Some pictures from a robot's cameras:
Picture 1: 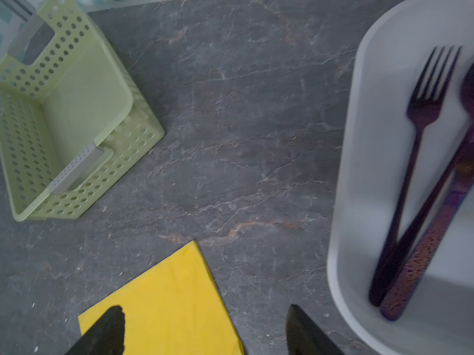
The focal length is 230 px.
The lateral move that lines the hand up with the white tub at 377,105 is 173 millimeters right.
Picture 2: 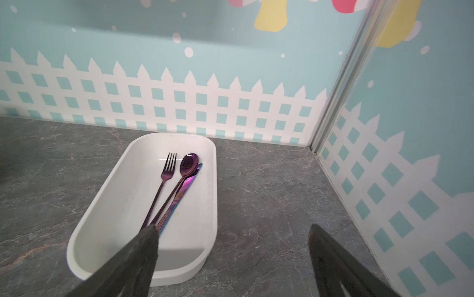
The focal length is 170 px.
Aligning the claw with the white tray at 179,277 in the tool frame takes 58 millimeters left and 124 millimeters down.
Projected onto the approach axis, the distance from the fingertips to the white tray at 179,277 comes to 43 millimeters.
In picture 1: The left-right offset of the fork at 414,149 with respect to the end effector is 190 millimeters right.
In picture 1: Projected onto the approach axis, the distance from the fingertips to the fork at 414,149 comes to 132 millimeters.
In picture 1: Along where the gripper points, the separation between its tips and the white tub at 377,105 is 171 millimeters.
